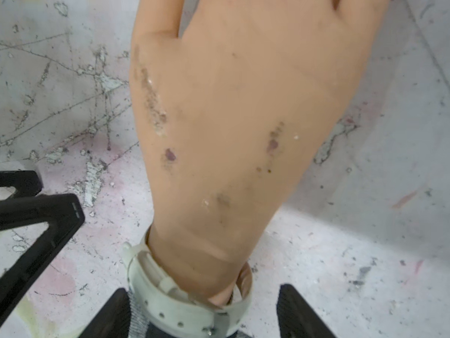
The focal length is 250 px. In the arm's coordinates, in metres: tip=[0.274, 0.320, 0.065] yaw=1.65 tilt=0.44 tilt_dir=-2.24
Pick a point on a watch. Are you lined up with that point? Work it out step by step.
Watch: at (187, 311)
Going straight down, the gripper lands at: (202, 301)
Offset right in the picture: about -0.003 m
Offset up in the picture: about 0.000 m
Picture right, in the arm's axes = (cos(yaw), sin(yaw)) = (cos(1.65), sin(1.65)) = (-0.079, 0.997)
Picture up, in the arm's axes = (-sin(yaw), cos(yaw)) = (-0.997, -0.079)
Move = offset right * picture right + offset up * picture up = -0.003 * (-0.079, 0.997) + 0.000 * (-0.997, -0.079) = (0.000, -0.003) m
Target = tip + move = (0.274, 0.320) + (0.000, -0.003) = (0.274, 0.317) m
Distance to move = sqrt(0.000^2 + (-0.003)^2) = 0.003 m
Lined up (within 0.02 m)? 0.003 < 0.02, so yes
